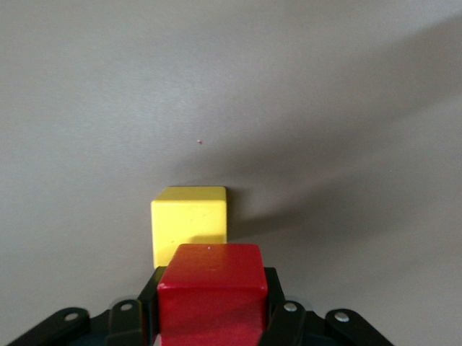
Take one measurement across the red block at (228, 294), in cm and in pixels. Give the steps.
Physical size ~ 4.9 cm
Opposite edges: (158, 294), (266, 294)
Size in pixels = 266 - 158 = 108 px
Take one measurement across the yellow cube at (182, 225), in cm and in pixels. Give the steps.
Physical size ~ 5.2 cm
Opposite edges: (152, 227), (226, 224)
Size in pixels = sqrt((226 - 152)**2 + (227 - 224)**2) = 74 px
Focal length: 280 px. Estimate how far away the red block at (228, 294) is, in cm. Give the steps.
Distance from the camera = focal length * physical size / size in pixels = 280 * 4.9 / 108 = 12.7 cm
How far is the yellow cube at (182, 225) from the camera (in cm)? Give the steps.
Distance from the camera = focal length * physical size / size in pixels = 280 * 5.2 / 74 = 19.7 cm
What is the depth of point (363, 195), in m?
0.245
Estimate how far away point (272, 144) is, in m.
0.233
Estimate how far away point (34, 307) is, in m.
0.247
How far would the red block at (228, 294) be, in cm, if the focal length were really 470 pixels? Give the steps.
Distance from the camera = focal length * physical size / size in pixels = 470 * 4.9 / 108 = 21.3 cm
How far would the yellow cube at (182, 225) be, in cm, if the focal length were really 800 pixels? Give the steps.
Distance from the camera = focal length * physical size / size in pixels = 800 * 5.2 / 74 = 56.2 cm
